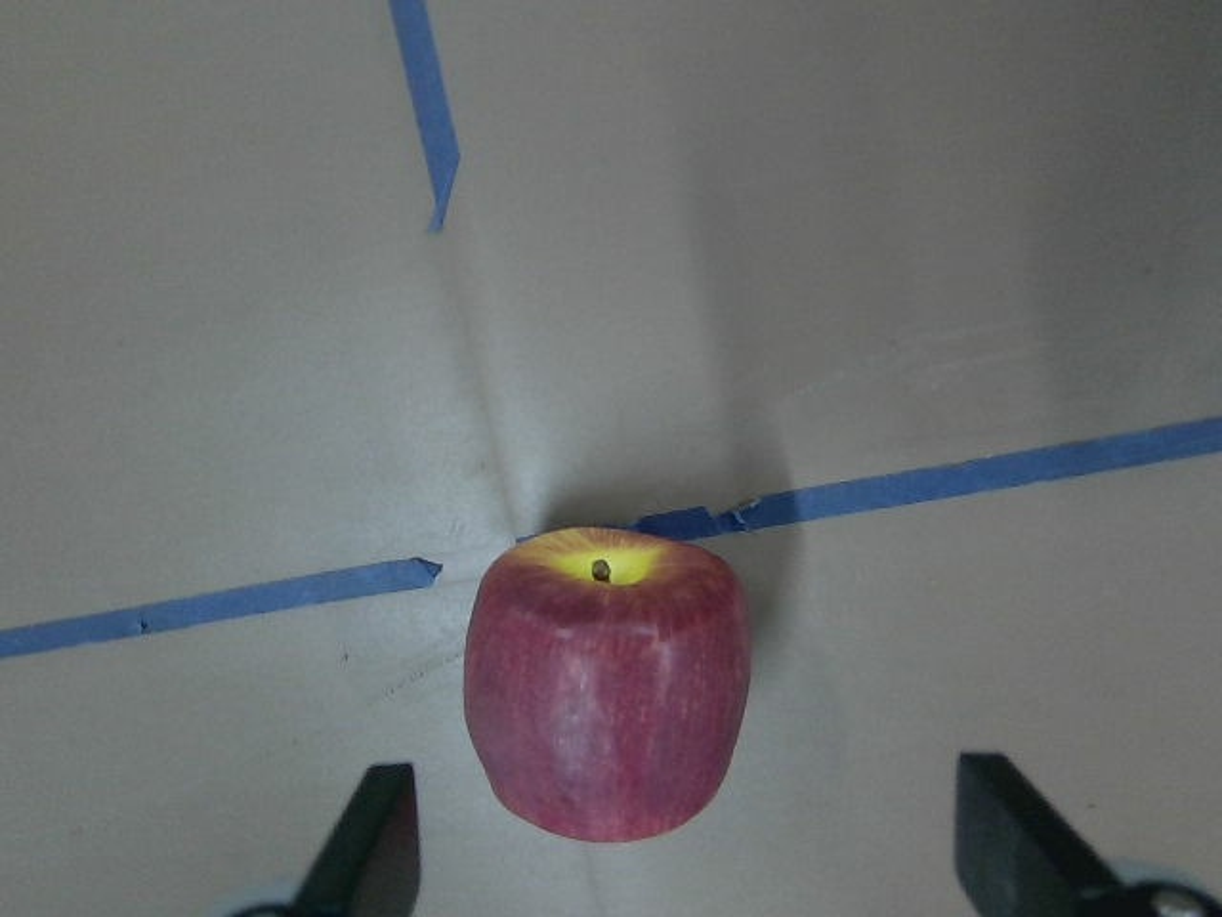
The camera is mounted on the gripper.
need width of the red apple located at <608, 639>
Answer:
Probably around 6.9 cm.
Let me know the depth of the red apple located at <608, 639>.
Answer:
I'd estimate 20.2 cm.
